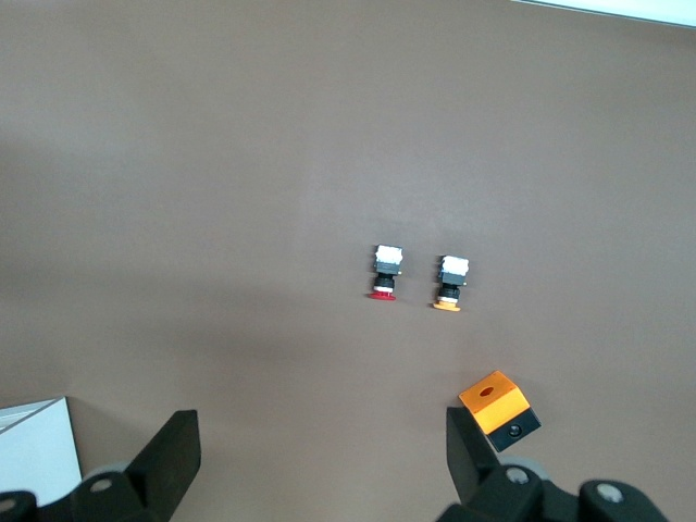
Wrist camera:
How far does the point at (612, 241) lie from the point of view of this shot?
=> 62.2 cm
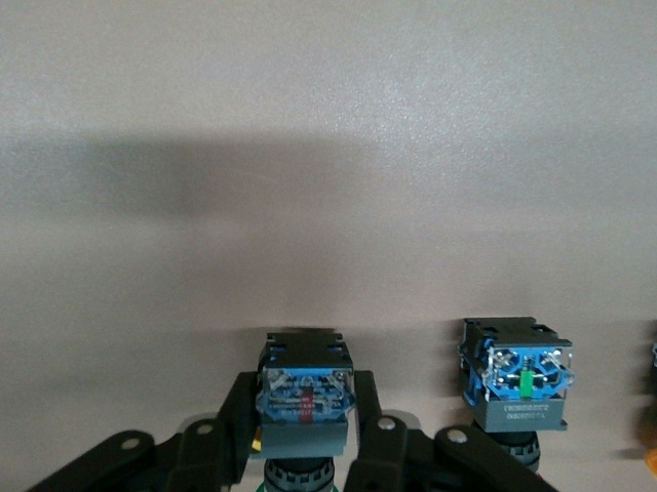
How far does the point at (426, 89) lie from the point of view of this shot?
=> 15.0 cm
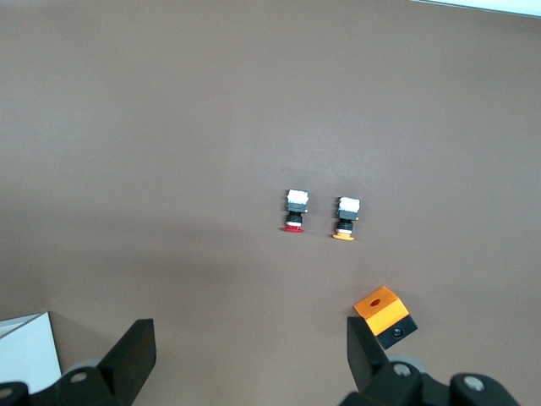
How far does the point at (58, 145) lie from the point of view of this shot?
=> 60.3 cm
